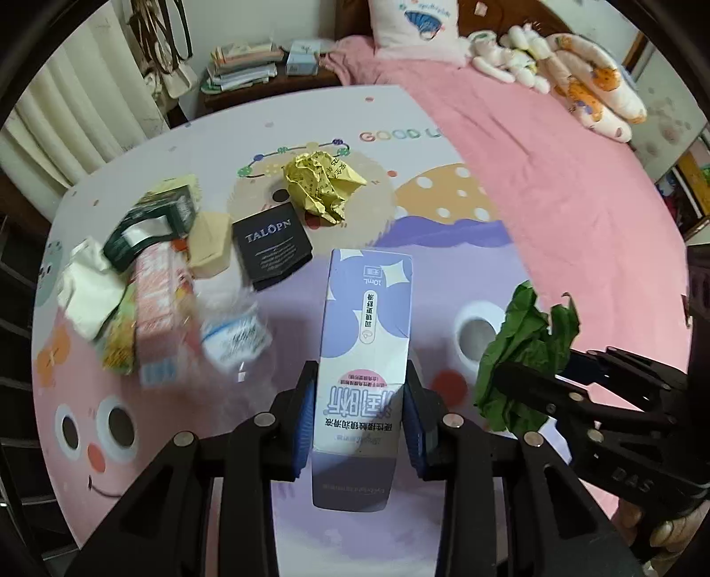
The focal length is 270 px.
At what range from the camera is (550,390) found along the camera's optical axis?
0.098 metres

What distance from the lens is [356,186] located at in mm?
234

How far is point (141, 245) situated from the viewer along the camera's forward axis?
0.540 feet

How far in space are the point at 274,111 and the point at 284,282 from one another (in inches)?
10.83

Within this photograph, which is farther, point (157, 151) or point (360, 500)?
point (157, 151)

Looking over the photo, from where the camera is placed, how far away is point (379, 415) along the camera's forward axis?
0.316 feet

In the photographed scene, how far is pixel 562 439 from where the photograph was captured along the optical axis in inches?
7.40

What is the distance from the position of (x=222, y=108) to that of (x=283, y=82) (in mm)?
215

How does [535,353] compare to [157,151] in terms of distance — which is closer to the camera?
[535,353]

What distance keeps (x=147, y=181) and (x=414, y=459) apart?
1.338 feet

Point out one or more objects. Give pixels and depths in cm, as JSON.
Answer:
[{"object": "tabletop", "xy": [510, 266], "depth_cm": 24.6}, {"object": "tall purple-and-white carton", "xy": [366, 337], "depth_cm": 10.4}]

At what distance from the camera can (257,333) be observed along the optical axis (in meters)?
0.183

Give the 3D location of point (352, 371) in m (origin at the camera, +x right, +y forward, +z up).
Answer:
(-0.001, 0.100, -0.027)

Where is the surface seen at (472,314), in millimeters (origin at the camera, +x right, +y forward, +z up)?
(105, 226, -13)

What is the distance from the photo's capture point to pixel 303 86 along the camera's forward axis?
26.45 inches

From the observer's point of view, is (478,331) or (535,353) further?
(478,331)

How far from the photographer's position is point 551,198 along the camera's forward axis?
47.9cm

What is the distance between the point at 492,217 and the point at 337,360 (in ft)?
0.837
